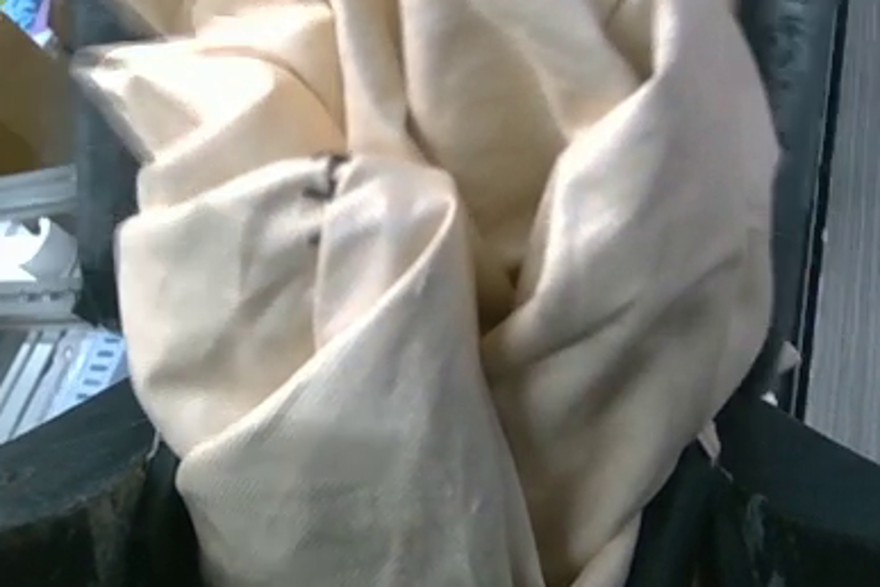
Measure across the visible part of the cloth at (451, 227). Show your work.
Physical size ≈ 5.2 cm
Edges: (121, 284), (771, 173)
Apparent size = √((771 − 121)² + (284 − 173)²) = 659 px
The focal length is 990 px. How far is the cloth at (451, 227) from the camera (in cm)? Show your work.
Depth = focal length × physical size ÷ apparent size = 990 × 5.2 ÷ 659 = 7.8 cm
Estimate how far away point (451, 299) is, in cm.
7.0
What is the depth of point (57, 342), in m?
0.754
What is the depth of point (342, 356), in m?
0.069
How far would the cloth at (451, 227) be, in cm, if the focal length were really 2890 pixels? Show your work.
Depth = focal length × physical size ÷ apparent size = 2890 × 5.2 ÷ 659 = 22.8 cm
